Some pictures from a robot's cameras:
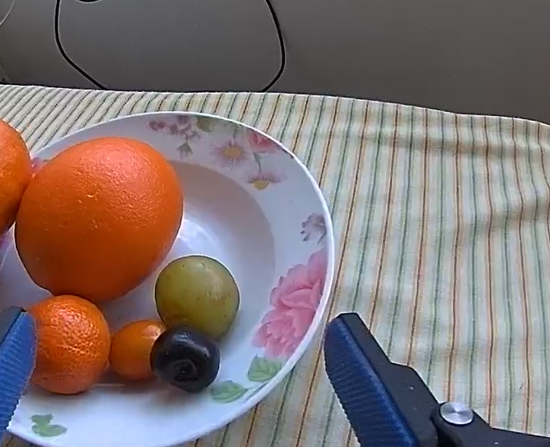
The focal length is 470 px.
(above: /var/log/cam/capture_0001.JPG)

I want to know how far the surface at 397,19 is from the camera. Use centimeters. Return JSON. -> {"result_cm": 42.8}
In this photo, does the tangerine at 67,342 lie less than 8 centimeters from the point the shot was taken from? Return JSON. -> {"result": false}
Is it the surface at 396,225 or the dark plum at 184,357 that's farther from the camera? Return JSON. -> {"result": "surface at 396,225"}
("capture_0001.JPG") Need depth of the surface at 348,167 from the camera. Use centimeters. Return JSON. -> {"result_cm": 25.9}
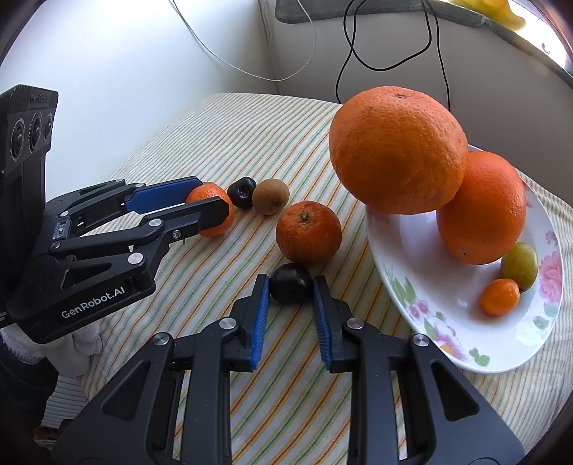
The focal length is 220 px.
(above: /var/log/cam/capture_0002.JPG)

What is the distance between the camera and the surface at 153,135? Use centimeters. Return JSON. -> {"result_cm": 31.8}
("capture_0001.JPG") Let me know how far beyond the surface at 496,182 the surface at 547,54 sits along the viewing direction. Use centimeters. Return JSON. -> {"result_cm": 16.4}
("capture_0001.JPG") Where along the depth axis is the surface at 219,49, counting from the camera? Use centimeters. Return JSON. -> {"result_cm": 50.2}
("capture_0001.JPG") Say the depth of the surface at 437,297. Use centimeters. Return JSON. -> {"result_cm": 20.4}
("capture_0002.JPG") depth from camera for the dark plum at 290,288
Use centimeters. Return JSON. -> {"result_cm": 11.4}
